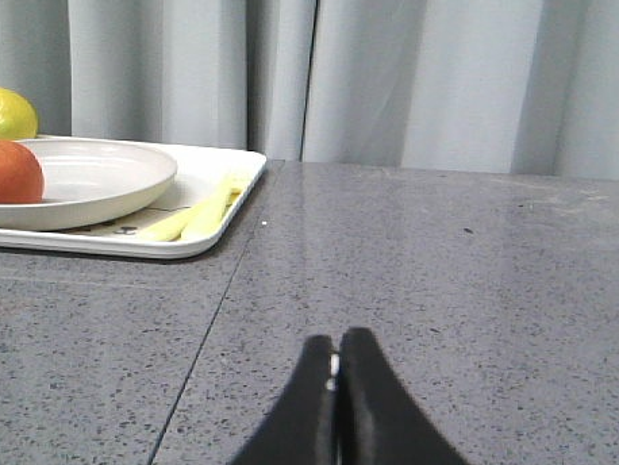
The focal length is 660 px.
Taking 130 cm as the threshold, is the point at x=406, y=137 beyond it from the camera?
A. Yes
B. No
B
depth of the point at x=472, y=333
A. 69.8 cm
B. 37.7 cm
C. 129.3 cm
B
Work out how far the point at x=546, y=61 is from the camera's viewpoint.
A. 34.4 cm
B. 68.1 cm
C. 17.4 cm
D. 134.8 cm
B
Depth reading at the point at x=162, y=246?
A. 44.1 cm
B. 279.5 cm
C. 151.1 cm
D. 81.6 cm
A
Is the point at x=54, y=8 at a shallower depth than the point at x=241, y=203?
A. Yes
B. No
B
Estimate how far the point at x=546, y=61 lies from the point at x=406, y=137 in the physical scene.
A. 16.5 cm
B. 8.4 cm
A
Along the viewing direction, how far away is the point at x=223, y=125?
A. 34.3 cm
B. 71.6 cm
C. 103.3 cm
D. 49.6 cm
B
